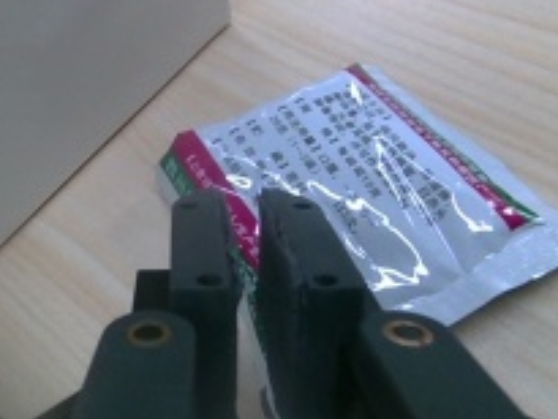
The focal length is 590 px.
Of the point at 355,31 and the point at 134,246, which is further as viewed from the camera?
the point at 355,31

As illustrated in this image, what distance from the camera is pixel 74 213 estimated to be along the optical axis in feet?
0.489

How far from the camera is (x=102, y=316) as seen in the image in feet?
0.434

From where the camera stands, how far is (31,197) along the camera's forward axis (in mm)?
144

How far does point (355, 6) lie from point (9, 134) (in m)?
0.109

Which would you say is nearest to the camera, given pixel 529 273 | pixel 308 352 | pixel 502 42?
pixel 308 352

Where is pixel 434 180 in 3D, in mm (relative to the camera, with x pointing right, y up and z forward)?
(33, 6, 136)

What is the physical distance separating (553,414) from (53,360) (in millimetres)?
101

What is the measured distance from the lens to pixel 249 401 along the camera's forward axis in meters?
0.114

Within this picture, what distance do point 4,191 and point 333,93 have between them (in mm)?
85

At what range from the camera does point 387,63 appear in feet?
0.551

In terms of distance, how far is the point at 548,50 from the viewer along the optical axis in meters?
0.166

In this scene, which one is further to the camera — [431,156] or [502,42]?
[502,42]

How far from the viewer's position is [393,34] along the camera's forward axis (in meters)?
0.174

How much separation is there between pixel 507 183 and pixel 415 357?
84 mm

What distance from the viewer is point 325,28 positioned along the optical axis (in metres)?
0.178

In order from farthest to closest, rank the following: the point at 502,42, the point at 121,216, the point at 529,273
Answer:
the point at 502,42
the point at 121,216
the point at 529,273

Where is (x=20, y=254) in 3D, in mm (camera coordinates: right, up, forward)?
(-66, -12, 143)

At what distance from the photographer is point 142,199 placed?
14.9cm

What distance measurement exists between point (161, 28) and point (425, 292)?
0.313ft

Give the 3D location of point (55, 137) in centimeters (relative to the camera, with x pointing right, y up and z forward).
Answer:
(-5.6, 1.8, 14.2)

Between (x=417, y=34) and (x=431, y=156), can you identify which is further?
(x=417, y=34)
